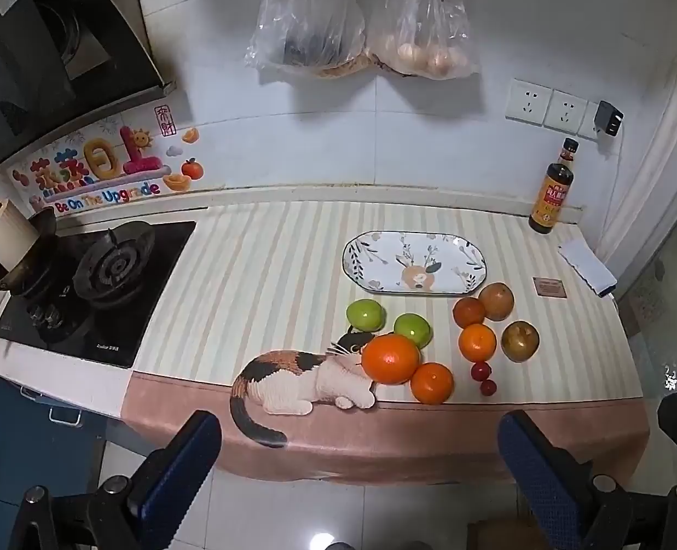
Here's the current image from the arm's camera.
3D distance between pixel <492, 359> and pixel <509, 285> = 0.176 meters
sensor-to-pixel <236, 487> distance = 1.018 meters
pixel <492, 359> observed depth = 0.501 meters
